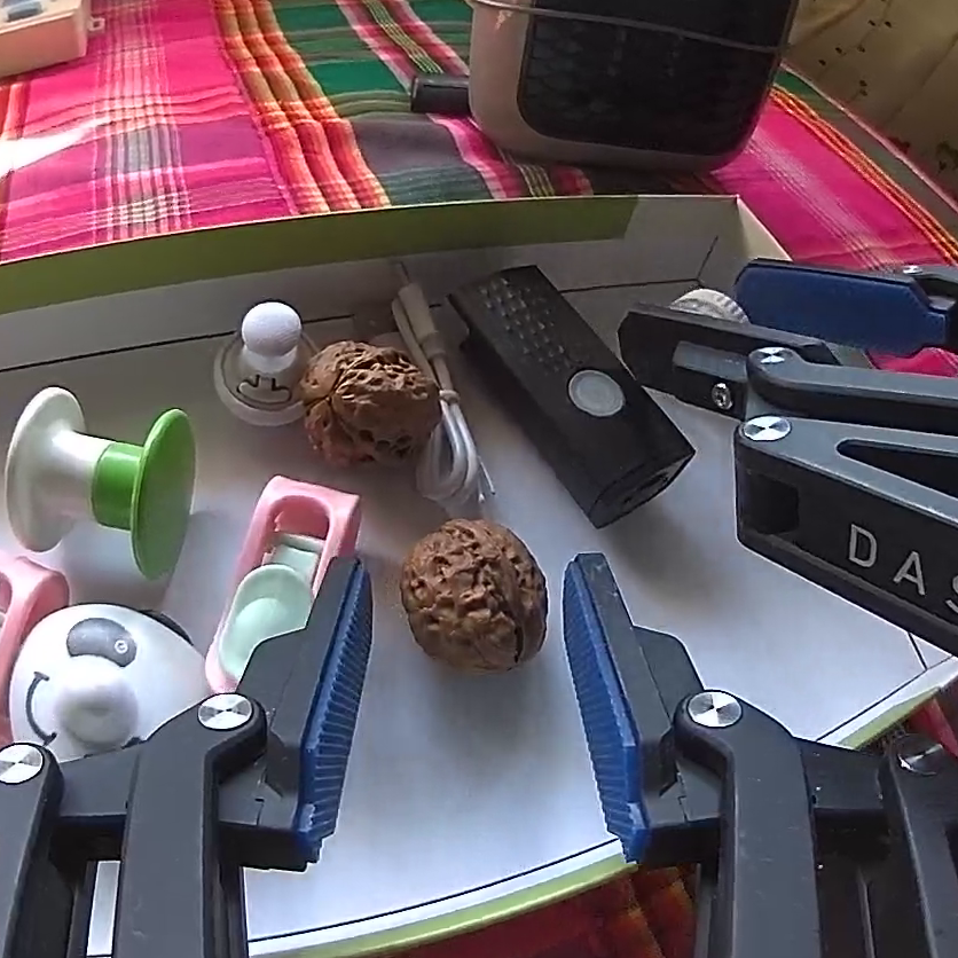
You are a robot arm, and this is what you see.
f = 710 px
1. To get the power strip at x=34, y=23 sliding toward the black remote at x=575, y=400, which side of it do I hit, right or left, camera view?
left
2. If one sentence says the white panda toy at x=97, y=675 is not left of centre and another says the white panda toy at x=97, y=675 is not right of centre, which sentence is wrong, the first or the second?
the first
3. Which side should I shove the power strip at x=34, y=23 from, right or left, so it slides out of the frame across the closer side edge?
right
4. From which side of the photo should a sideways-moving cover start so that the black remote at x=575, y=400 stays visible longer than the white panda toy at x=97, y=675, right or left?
left
